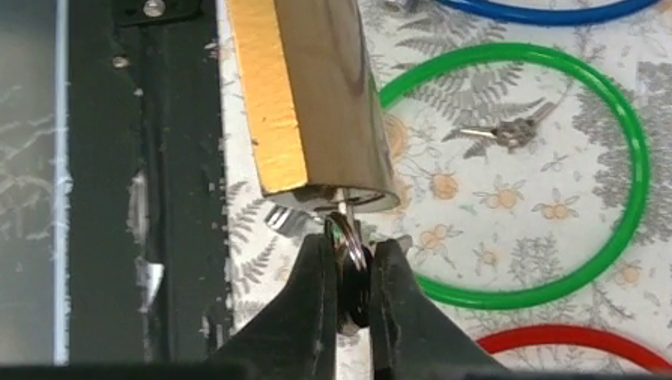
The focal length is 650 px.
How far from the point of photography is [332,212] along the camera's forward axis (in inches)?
5.17

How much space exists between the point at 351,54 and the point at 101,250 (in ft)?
1.289

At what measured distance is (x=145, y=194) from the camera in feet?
1.579

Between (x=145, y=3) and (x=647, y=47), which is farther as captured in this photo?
(x=145, y=3)

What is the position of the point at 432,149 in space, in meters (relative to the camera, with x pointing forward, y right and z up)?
(0.461, 0.069, 0.029)

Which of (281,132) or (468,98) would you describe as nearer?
(281,132)

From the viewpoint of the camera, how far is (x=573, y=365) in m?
0.419

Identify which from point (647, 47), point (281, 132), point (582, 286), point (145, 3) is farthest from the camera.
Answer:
point (145, 3)

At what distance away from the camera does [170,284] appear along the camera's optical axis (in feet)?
1.535

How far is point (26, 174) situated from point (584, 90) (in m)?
0.416

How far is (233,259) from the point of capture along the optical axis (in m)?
0.465

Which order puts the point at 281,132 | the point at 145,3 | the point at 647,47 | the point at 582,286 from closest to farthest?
1. the point at 281,132
2. the point at 582,286
3. the point at 647,47
4. the point at 145,3

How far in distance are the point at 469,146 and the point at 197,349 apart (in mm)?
236

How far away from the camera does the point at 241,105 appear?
48.7 centimetres

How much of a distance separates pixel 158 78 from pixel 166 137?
47mm

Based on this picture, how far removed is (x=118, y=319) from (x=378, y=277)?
0.391 m

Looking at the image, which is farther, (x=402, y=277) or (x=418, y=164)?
(x=418, y=164)

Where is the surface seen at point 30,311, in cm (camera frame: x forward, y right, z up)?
(47.4, -21.7, -8.7)

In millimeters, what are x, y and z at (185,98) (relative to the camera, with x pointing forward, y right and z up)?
(494, -113, 70)

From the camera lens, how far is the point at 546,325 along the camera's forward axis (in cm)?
42.1

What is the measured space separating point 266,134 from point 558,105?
393 mm

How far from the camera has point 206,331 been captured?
1.498 ft

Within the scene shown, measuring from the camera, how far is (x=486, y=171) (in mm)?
452
